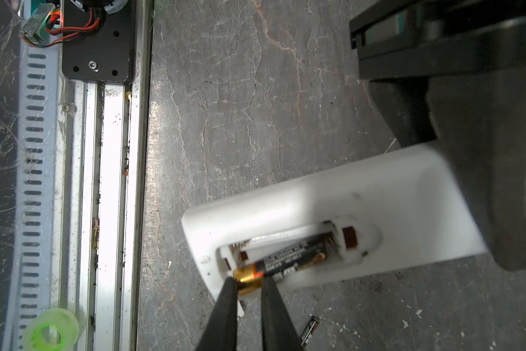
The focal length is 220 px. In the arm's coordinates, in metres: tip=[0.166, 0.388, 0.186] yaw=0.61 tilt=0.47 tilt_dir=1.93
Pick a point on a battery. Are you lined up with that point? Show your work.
Battery: at (306, 253)
Going straight down, the gripper lands at: (230, 203)
Error right in the picture ~ 0.025 m
Error up in the picture ~ 0.013 m (measured parallel to the ground, though from here the point appears below the landing spot)
Picture right, in the arm's axes = (cos(yaw), sin(yaw)) = (cos(0.61), sin(0.61)) = (0.820, 0.573)
Picture up, in the arm's axes = (-sin(yaw), cos(yaw)) = (-0.573, 0.820)
Move = error right * picture right + error up * picture up = 0.025 * (0.820, 0.573) + 0.013 * (-0.573, 0.820) = (0.013, 0.025) m
Goal = tip + move = (0.166, 0.388) + (0.013, 0.025) = (0.179, 0.413) m
Distance to move = sqrt(0.013**2 + 0.025**2) = 0.028 m
Lined up (within 0.02 m)? 0.028 >= 0.02, so no
